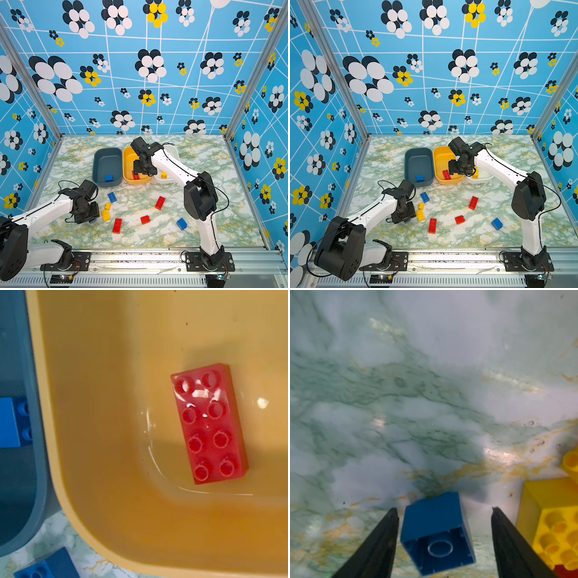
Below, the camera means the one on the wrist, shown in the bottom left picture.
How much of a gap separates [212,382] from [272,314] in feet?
0.176

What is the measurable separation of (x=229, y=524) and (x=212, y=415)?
64 mm

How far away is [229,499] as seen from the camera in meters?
0.194

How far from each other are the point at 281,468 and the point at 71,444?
120 millimetres

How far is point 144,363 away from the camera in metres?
0.212

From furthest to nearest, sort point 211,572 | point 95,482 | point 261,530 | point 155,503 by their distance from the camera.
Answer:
point 155,503
point 95,482
point 261,530
point 211,572

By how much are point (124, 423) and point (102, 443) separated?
2.3 cm

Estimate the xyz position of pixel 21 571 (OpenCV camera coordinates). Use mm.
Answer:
(-83, 95, 262)

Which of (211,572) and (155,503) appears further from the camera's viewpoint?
(155,503)

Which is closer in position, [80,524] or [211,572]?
[211,572]

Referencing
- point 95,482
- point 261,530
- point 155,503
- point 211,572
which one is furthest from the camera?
point 155,503

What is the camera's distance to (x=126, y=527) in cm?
18.1

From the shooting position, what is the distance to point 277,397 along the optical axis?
0.568 feet

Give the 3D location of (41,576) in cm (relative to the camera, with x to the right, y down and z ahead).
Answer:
(-6.7, 9.5, 24.8)

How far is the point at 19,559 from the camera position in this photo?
11.28 inches

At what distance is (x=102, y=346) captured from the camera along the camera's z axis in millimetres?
197

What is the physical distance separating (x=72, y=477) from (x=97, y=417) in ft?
0.117

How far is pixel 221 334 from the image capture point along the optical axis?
0.186 metres

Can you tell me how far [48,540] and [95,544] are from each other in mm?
118

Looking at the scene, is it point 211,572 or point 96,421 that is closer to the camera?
point 211,572

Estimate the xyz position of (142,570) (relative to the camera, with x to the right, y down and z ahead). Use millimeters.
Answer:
(1, 64, 157)

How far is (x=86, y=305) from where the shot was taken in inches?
7.29

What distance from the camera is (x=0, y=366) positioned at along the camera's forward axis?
0.857ft
